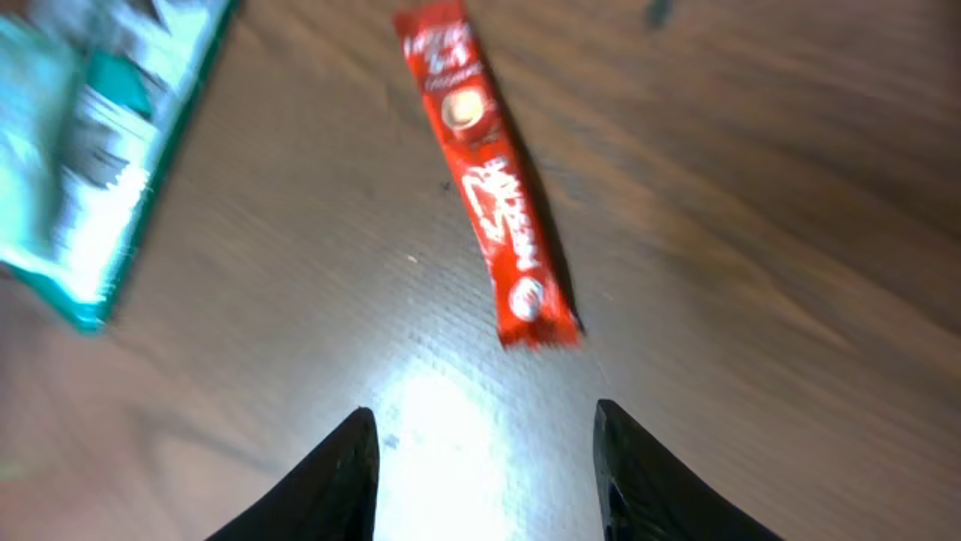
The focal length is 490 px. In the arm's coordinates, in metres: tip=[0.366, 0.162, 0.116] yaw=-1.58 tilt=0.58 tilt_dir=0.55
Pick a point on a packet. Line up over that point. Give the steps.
Packet: pixel (535, 316)
Spot straight below the gripper: (570, 366)
Error right in the image ~ -0.015 m
Error up in the image ~ 0.022 m
Image right, in the arm's axes = (cos(yaw), sin(yaw)) = (cos(-1.58), sin(-1.58)) = (-0.009, -1.000)
Image up, in the arm's axes = (-sin(yaw), cos(yaw)) = (1.000, -0.009)
Move = error right * image right + error up * image up = -0.015 * (-0.009, -1.000) + 0.022 * (1.000, -0.009) = (0.022, 0.015) m
Goal = tip + move = (0.366, 0.162) + (0.022, 0.015) = (0.388, 0.177) m
Distance to move = sqrt(0.022**2 + 0.015**2) = 0.027 m
Lined up to begin with (within 0.02 m)? 0.027 >= 0.02, so no
